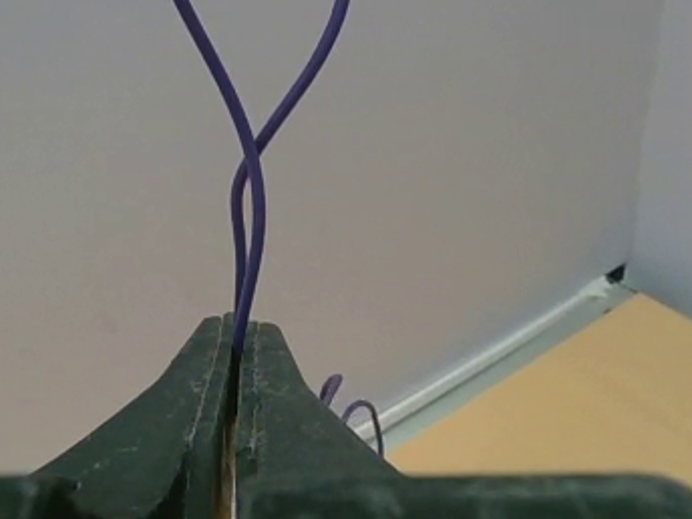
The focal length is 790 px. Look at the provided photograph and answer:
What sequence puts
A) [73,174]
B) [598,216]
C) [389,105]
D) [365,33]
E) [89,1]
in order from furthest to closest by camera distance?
1. [598,216]
2. [389,105]
3. [365,33]
4. [73,174]
5. [89,1]

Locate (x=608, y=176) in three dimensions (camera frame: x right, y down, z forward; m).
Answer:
(0.193, -0.062, 0.599)

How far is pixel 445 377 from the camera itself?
58.3cm

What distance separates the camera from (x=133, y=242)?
0.380 meters

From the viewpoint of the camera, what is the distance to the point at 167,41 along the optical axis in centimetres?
34.4

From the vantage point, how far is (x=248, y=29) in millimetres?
365

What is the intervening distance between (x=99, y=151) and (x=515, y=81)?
26.6cm

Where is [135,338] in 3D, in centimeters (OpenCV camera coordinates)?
(-11.1, 4.2, 40.7)

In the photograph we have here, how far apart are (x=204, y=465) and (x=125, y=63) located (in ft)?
0.947

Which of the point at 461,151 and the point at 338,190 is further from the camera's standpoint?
the point at 461,151

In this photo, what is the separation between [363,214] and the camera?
46.6 cm

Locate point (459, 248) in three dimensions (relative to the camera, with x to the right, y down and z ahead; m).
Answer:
(0.075, -0.007, 0.534)

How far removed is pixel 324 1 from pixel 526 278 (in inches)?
11.54

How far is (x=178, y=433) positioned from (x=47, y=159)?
27.7 centimetres

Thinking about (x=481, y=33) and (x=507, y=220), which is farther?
(x=507, y=220)

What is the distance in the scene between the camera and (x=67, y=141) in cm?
33.6

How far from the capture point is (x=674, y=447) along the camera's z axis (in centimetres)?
51.2

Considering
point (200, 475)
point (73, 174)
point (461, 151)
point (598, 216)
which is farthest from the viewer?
point (598, 216)

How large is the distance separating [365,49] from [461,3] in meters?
0.067

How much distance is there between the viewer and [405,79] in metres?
0.438

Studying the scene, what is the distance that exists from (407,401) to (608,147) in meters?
0.232

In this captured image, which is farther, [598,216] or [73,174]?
[598,216]

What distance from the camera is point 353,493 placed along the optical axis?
0.033m
